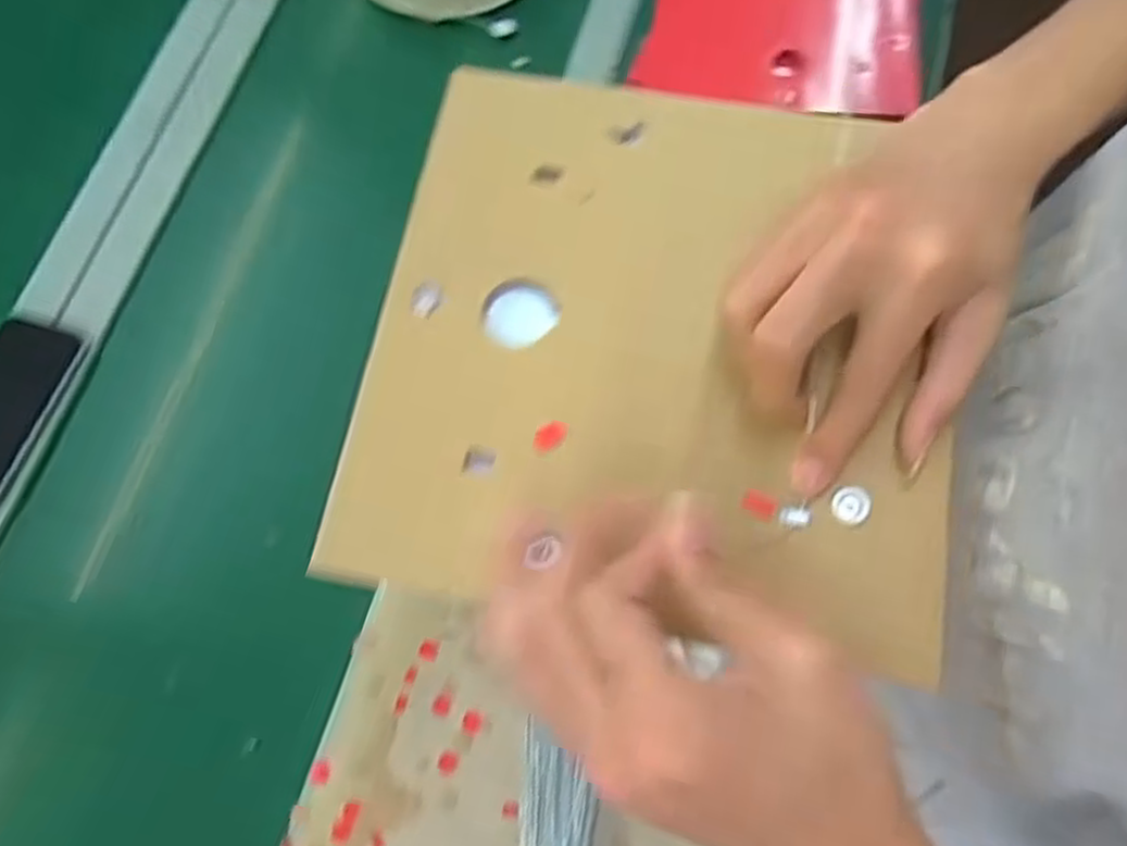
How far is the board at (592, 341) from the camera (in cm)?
31.4
